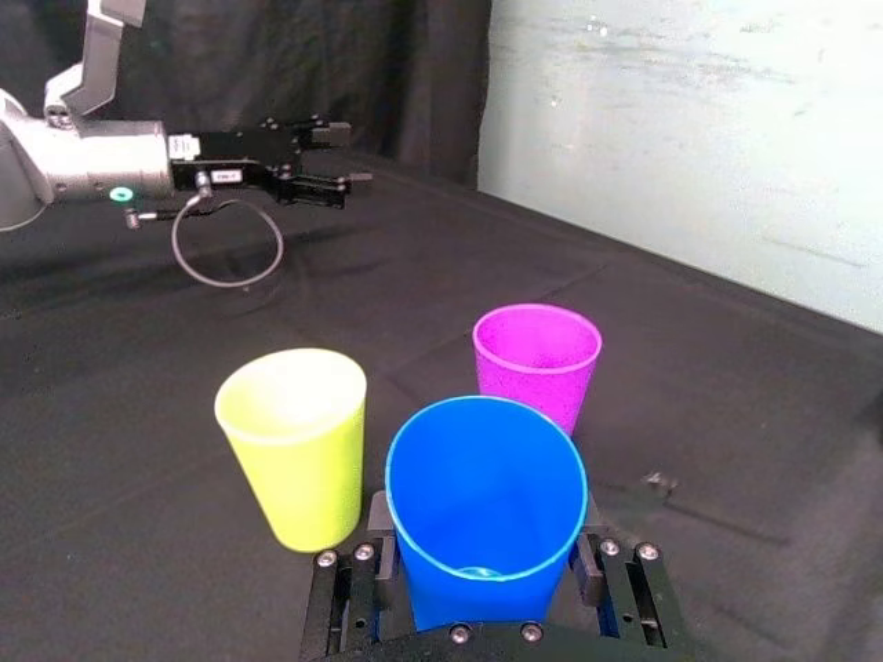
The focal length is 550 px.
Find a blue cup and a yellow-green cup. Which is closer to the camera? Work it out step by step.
Blue cup: at (486, 479), depth ≈ 18.5 cm
Yellow-green cup: at (290, 410), depth ≈ 26.1 cm
Compare the depths: 18.5 < 26.1
Closer: blue cup
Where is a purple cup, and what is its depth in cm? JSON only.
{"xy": [538, 350], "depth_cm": 31.2}
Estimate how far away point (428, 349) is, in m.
0.409
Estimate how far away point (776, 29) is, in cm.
62.9
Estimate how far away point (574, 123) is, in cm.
88.9
